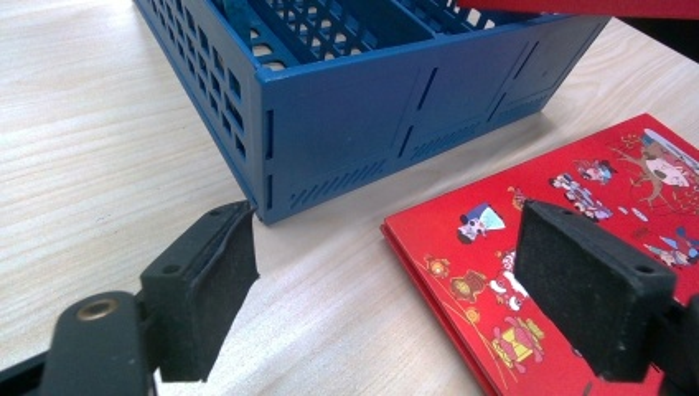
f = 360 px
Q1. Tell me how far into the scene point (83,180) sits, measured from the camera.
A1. The depth is 7.3 in.

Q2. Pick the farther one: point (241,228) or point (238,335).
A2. The more distant is point (238,335).

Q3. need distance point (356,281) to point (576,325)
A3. Just about 4.5 in.

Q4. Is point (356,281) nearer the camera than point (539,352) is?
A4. no

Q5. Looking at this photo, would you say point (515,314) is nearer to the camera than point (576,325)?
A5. no

